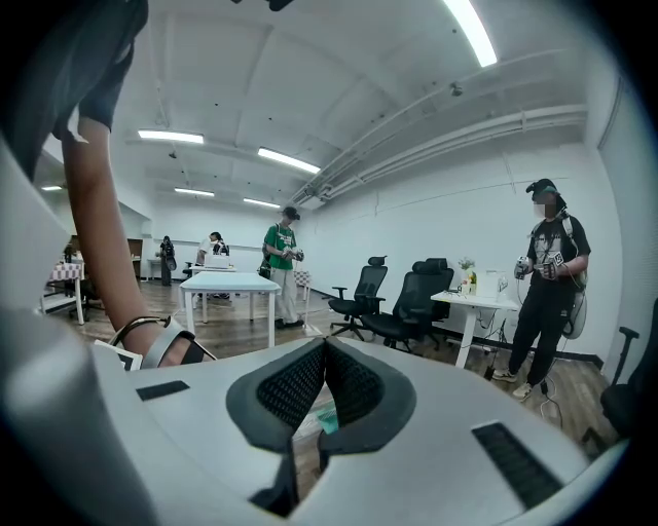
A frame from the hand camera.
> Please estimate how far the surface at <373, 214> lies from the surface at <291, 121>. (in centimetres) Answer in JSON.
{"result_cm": 259}
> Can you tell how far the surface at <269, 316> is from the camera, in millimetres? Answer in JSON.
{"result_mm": 1393}
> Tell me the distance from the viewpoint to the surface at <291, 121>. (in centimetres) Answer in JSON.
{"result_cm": 240}
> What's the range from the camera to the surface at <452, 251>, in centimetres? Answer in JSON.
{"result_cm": 194}
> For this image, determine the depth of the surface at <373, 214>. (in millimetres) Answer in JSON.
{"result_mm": 3300}
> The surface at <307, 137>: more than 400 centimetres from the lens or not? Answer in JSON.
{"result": false}
